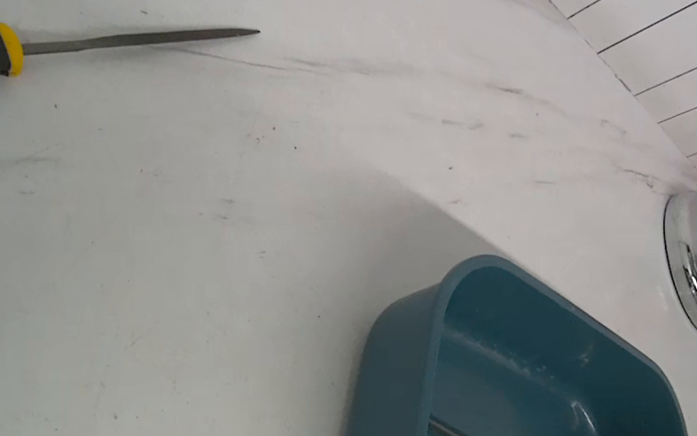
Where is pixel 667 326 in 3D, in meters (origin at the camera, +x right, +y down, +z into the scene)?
(0.312, 0.099, 0.561)

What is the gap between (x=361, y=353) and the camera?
30.4 cm

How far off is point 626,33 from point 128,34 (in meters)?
0.499

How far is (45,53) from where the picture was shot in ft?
0.777

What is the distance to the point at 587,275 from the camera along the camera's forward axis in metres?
0.482

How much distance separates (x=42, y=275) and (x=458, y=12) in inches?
13.24

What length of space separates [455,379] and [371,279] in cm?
7.6

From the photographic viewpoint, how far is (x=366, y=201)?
33.2cm

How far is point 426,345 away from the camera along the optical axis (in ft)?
0.807

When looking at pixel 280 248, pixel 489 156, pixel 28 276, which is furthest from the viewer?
pixel 489 156

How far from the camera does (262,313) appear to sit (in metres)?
0.272

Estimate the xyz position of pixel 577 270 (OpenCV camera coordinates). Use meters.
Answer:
(0.187, 0.040, 0.472)

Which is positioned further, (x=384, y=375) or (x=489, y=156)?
(x=489, y=156)

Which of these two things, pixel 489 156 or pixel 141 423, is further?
pixel 489 156

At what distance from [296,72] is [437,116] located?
0.115m

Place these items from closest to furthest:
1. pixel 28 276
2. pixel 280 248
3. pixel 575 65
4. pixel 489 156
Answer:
pixel 28 276, pixel 280 248, pixel 489 156, pixel 575 65

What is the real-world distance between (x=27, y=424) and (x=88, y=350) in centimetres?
2.9

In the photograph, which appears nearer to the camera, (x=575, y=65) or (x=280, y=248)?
(x=280, y=248)

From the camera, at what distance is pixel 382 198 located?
341mm

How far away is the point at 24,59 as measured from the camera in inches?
9.13

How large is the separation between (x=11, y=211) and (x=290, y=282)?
11.8 cm

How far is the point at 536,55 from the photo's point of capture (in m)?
0.509

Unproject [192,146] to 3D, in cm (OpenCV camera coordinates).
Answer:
(-6.7, -2.9, 27.0)
